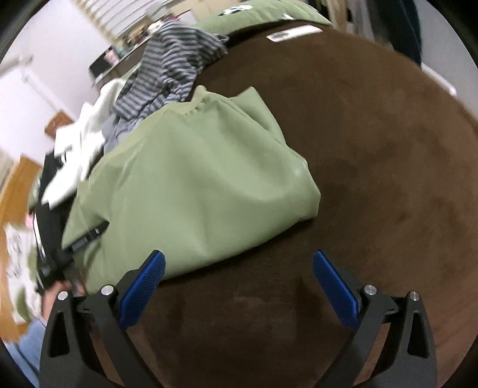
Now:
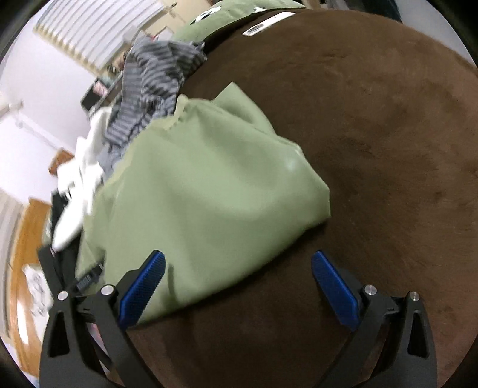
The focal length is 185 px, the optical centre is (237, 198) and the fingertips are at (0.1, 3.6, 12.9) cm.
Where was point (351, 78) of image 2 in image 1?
[357, 108]
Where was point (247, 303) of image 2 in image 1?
[242, 280]
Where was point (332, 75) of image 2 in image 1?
[341, 102]
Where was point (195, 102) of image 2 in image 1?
[215, 97]
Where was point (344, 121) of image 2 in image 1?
[343, 144]
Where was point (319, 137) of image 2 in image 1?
[320, 153]
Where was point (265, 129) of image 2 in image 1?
[279, 138]
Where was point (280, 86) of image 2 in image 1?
[295, 101]
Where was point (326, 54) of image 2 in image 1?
[340, 81]
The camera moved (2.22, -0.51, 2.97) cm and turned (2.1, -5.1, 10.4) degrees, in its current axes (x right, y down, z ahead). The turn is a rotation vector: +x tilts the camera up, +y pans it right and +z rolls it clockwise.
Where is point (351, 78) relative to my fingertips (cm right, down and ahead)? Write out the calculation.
In image 1: (357, 108)
Lens distortion: too large to triangulate
Depth by eye ≈ 13.9 cm
Right of the camera ≈ 12.4 cm
Down from the camera ≈ -13.1 cm
Offset = (right, down, depth) − fingertips = (12.4, -13.1, 13.9) − (0.1, 3.6, 12.9) = (12.3, -16.7, 1.0) cm
Is that point where the fingertips would close? no
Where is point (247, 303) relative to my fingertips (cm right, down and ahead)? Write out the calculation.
In image 1: (242, 280)
Lens distortion: significant, but it mostly cancels in the depth
Corrected for the turn = (242, 280) rotated by (-2.1, 5.1, -10.4) degrees = (275, 285)
Parallax in x = 275 − 247 = 28 px
Pixels from centre = 275 − 237 = 38 px
Depth = (focal length × move right − pixels from centre × move ahead) / parallax = (185 × 2.22 − 38 × 2.97) / 28 = (410.7 − 112.86) / 28 = 297.84 / 28 = 10.6 cm
Right of the camera ≈ 0.6 cm
Down from the camera ≈ 6.9 cm
Offset = (right, down, depth) − fingertips = (0.6, 6.9, 10.6) − (0.1, 3.6, 12.9) = (0.5, 3.3, -2.3) cm
Is that point where the fingertips would close? no
